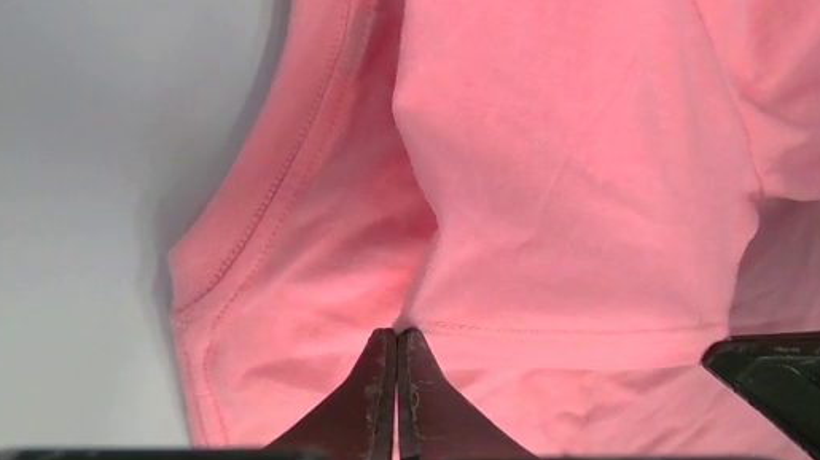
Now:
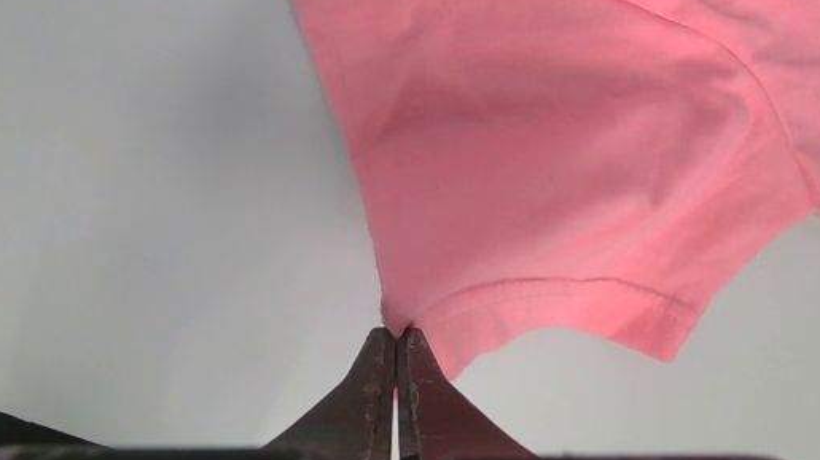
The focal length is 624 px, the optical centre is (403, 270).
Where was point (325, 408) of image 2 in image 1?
on the gripper
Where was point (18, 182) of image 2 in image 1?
out of view
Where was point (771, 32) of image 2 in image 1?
out of view
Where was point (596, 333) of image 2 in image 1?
out of view
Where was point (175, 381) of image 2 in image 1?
out of view
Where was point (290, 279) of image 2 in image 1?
out of view
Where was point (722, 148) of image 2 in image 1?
out of view
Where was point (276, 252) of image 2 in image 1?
out of view
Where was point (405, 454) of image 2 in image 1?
on the gripper
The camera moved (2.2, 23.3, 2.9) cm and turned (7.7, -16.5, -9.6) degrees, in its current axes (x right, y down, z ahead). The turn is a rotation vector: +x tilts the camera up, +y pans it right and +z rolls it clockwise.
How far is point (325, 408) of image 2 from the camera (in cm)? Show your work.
Same point in image 1: it moves with the camera, so can't triangulate
Estimated depth ≈ 9.6 cm
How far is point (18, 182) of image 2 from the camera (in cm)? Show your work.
Same point in image 1: out of view, so can't triangulate
Estimated depth ≈ 20.5 cm
